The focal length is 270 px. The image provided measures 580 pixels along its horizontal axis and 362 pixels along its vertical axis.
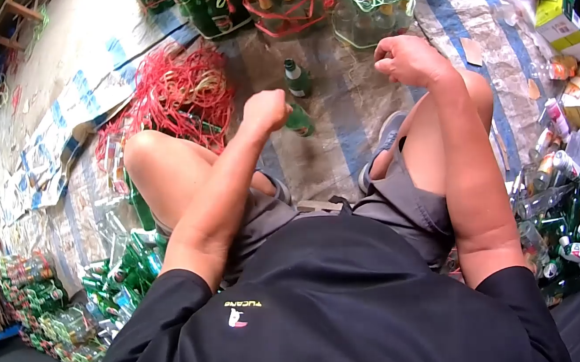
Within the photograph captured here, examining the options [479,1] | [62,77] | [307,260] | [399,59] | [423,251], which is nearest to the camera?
[307,260]

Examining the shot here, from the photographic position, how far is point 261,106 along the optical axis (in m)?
0.504

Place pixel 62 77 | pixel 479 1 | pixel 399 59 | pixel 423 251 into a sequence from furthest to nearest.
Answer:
pixel 62 77, pixel 479 1, pixel 423 251, pixel 399 59

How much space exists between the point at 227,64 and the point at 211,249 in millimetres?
734

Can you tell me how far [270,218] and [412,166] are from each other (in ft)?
0.897

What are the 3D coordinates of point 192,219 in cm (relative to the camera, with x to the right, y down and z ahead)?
(-14.6, 6.1, 38.8)

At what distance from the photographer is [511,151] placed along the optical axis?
723mm

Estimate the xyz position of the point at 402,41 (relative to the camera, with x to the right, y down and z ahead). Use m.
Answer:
(0.170, -0.199, 0.337)

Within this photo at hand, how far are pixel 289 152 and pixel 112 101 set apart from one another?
2.739 ft

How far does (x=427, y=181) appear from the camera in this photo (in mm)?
389

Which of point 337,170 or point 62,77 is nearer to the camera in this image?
point 337,170

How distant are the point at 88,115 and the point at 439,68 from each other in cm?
140.7

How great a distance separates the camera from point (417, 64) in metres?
0.317

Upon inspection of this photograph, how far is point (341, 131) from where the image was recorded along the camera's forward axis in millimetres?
864

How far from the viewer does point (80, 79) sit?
1.038 m

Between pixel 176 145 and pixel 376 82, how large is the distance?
656 mm

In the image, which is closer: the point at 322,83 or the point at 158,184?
the point at 158,184

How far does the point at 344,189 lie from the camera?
0.867 meters

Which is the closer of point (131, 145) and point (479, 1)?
point (131, 145)

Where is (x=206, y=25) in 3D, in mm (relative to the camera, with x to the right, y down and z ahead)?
(-295, -541, 808)

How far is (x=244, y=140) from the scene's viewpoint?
1.469 feet

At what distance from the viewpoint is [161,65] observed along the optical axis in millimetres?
872

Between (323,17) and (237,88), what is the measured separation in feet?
1.298
